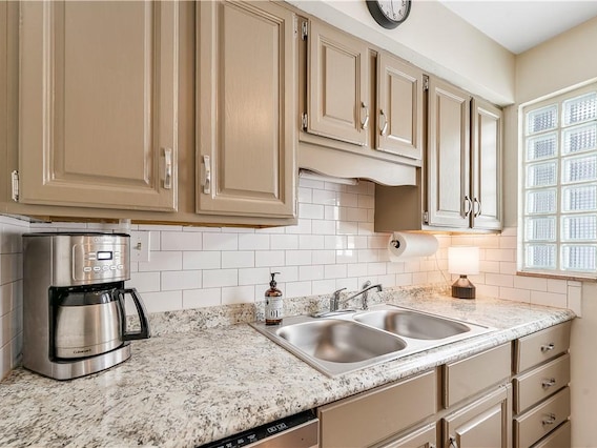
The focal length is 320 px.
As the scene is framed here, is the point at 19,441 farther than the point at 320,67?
No

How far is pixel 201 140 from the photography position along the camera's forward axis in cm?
102

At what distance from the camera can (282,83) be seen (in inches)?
47.7

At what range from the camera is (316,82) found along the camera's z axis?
1.32m

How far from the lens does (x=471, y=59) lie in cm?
189

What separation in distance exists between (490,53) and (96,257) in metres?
2.38

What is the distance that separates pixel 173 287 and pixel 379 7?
58.7 inches

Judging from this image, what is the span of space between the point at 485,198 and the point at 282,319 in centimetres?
150

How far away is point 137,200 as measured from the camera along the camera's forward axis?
91cm

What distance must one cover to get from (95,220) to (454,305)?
1939mm

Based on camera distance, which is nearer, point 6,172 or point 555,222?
point 6,172

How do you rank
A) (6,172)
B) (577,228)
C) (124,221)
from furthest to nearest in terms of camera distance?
(577,228)
(124,221)
(6,172)

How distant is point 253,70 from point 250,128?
213 mm

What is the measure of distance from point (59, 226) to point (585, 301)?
2.62m

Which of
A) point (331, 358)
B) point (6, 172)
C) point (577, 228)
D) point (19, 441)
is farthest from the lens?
point (577, 228)

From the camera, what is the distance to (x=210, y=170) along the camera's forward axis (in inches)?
40.7

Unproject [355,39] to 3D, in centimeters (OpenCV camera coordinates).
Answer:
(25, -83, 146)

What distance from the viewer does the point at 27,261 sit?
0.87 m

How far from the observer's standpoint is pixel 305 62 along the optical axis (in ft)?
4.30

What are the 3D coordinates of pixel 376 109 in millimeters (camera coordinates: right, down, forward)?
(364, -534, 1523)

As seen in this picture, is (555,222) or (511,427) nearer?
(511,427)

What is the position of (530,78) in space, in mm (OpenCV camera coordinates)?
(1491, -939, 2140)

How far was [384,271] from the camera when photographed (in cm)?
203
